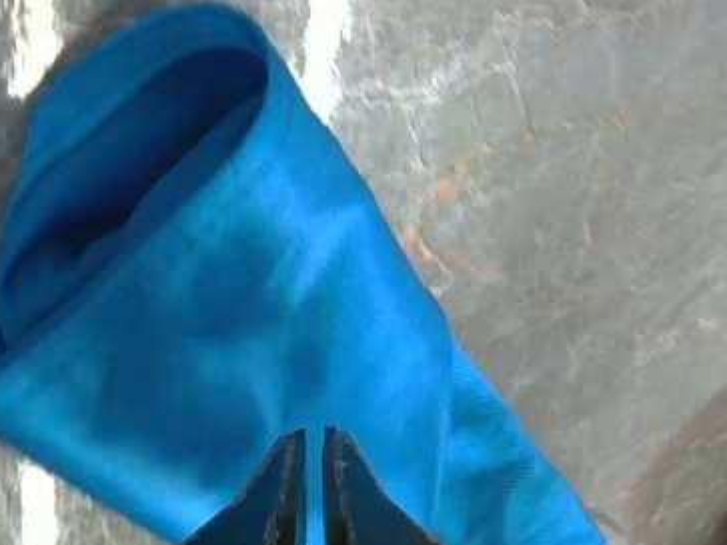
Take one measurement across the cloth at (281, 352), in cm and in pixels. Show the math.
Actual size: about 7.9 cm
Edges: (81, 488), (410, 266)
Apparent size = sqrt((410 - 81)^2 + (488 - 266)^2) = 397 px
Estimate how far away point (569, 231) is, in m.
0.213
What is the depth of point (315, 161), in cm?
14.0
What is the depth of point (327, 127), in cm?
15.1
